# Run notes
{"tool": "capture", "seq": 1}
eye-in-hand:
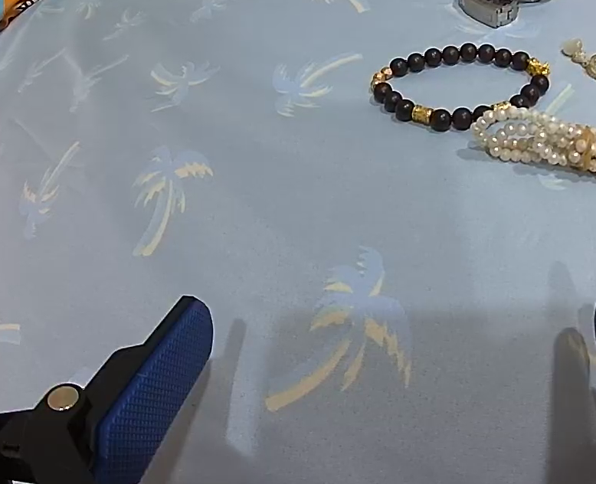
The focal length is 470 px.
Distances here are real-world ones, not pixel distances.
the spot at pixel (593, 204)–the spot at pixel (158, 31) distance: 28.5 cm
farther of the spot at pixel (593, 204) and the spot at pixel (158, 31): the spot at pixel (158, 31)
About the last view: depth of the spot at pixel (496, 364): 11.9 cm
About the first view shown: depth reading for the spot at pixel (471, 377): 12.0 cm
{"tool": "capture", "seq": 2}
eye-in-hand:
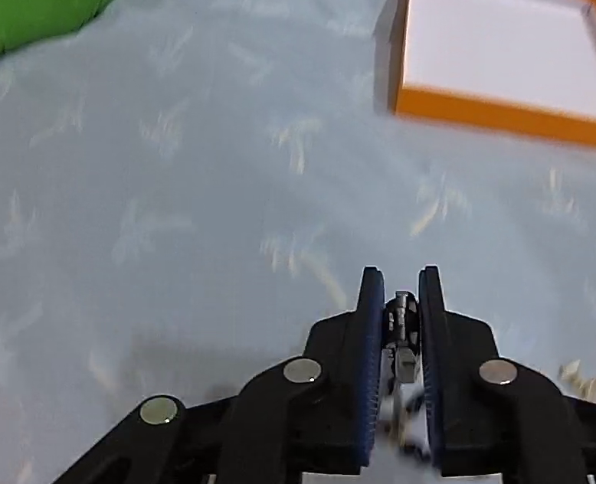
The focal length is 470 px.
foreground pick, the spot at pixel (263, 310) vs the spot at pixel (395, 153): the spot at pixel (263, 310)
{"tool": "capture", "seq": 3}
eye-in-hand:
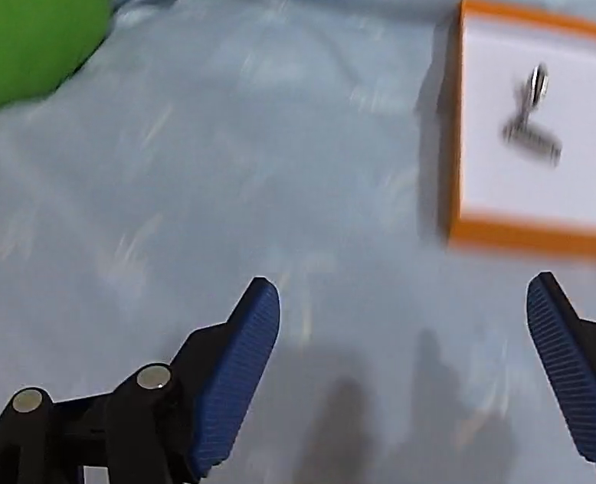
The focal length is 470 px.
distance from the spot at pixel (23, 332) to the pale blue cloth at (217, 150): 15.2 cm
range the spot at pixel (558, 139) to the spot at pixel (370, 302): 17.3 cm
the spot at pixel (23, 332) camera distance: 20.5 cm
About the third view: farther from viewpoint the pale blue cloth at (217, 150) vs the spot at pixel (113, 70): the spot at pixel (113, 70)
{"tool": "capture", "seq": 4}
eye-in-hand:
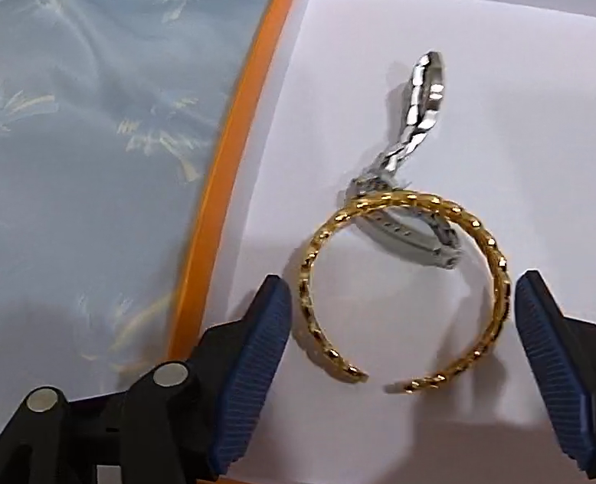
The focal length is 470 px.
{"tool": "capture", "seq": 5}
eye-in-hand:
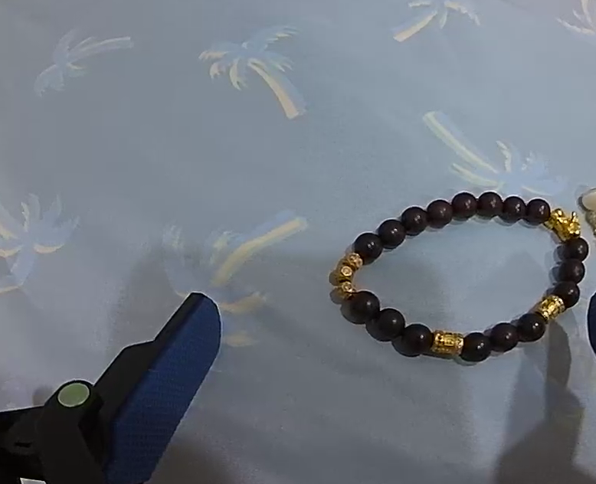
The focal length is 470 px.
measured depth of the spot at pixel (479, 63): 17.1 cm
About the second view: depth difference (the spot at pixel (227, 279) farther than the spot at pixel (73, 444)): 5.7 cm
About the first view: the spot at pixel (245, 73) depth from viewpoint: 22.9 cm
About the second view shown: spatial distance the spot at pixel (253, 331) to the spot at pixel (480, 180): 17.2 cm
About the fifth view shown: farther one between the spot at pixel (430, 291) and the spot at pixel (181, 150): the spot at pixel (181, 150)
